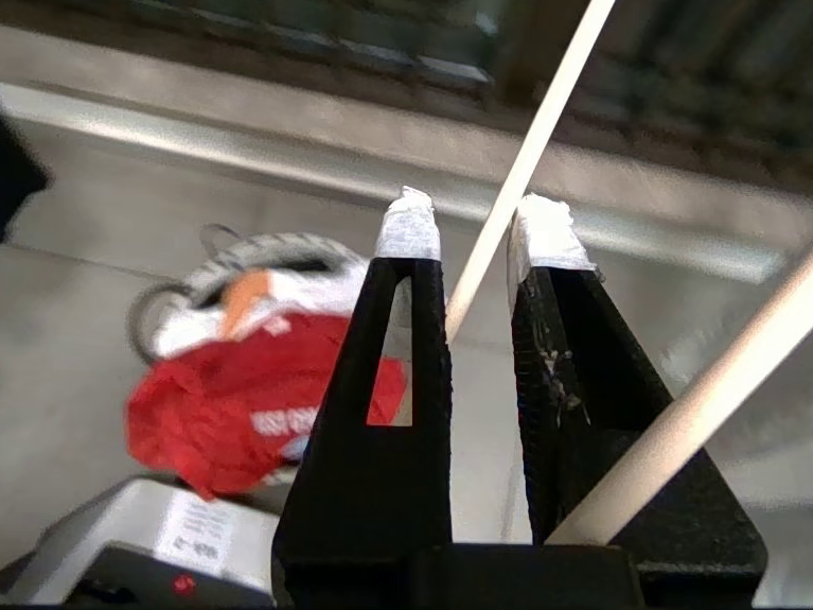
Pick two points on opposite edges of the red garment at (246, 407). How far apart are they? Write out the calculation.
True size ≈ 19.3 cm
Endpoints: (221, 342), (272, 471)
Apparent size = √((272 − 221)² + (471 − 342)²) = 139 px
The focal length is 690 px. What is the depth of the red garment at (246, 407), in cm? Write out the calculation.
Depth = focal length × true size / apparent size = 690 × 19.3 / 139 = 95.8 cm
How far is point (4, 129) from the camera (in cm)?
80.8
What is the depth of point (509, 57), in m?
1.071
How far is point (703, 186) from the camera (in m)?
1.198
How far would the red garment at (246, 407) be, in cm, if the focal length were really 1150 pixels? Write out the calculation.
Depth = focal length × true size / apparent size = 1150 × 19.3 / 139 = 159.7 cm
